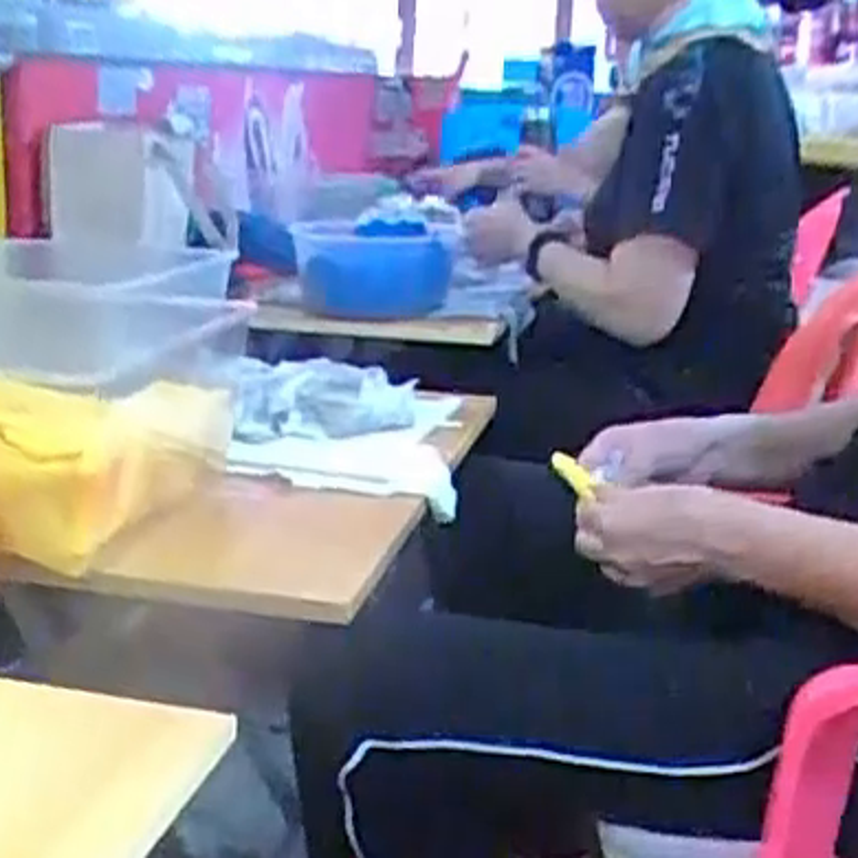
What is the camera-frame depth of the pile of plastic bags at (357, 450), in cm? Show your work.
Edges: (234, 416), (451, 470)
Real size across the line of sight ≈ 19.9 cm
Size in pixels = √((451 − 234)² + (470 − 416)²) = 224 px
Focal length ≈ 1260 px
Depth = focal length × real size ÷ size in pixels = 1260 × 19.9 ÷ 224 = 111.9 cm
